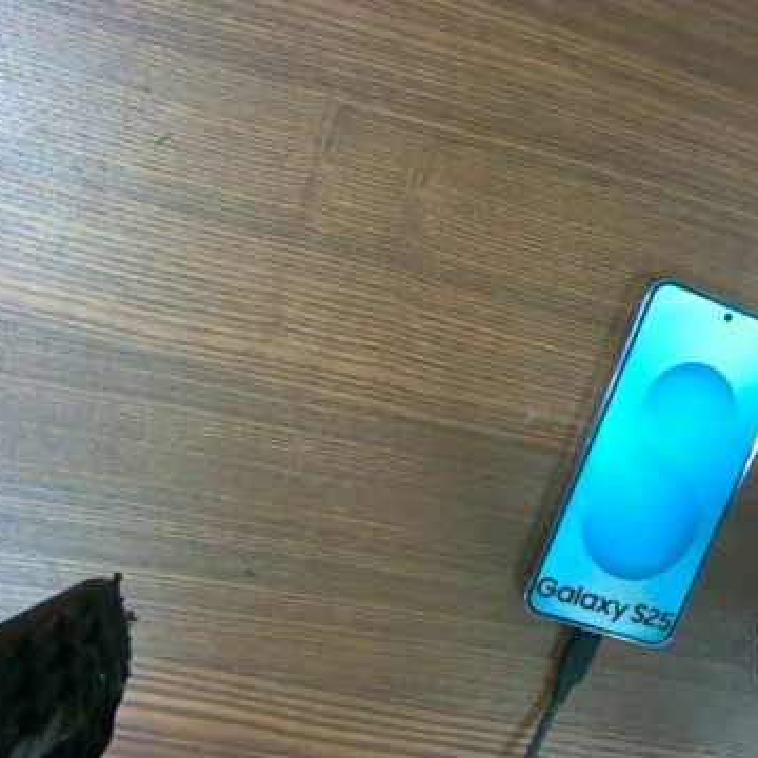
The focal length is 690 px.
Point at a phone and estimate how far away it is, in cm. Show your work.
Location: (706, 356)
Edges: (594, 630), (729, 305)
Size in the image = √((729 − 594)² + (630 − 305)²) = 352 px
Actual size ≈ 14.5 cm
Distance = focal length × actual size / size in the image = 690 × 14.5 / 352 = 28.4 cm
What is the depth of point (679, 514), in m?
0.284
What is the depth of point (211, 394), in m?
0.252
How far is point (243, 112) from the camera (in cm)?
23.7
